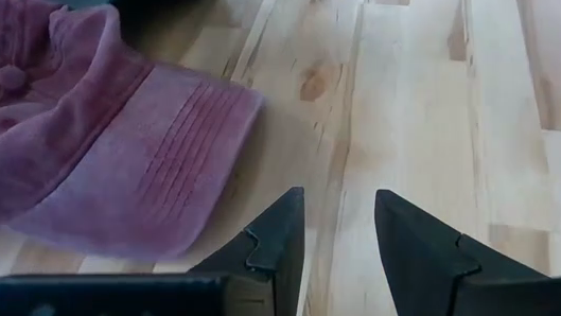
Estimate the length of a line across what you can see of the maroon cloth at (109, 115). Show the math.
Real span ~ 13.5 cm
Edge pixels: (94, 252), (119, 30)
Span in the image = sqrt((119 - 94)**2 + (252 - 30)**2) = 223 px
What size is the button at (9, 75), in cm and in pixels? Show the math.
Real span ~ 1.7 cm
Edge pixels: (2, 68), (21, 87)
Span in the image = sqrt((21 - 2)**2 + (87 - 68)**2) = 27 px
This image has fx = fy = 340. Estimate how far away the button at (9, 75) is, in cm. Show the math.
Depth = focal length * real span / span in the image = 340 * 1.7 / 27 = 21.4 cm
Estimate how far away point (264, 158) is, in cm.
22.4
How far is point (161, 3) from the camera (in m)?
0.323
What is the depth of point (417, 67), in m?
0.256
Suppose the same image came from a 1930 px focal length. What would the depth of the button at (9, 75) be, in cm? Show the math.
Depth = focal length * real span / span in the image = 1930 * 1.7 / 27 = 121.5 cm
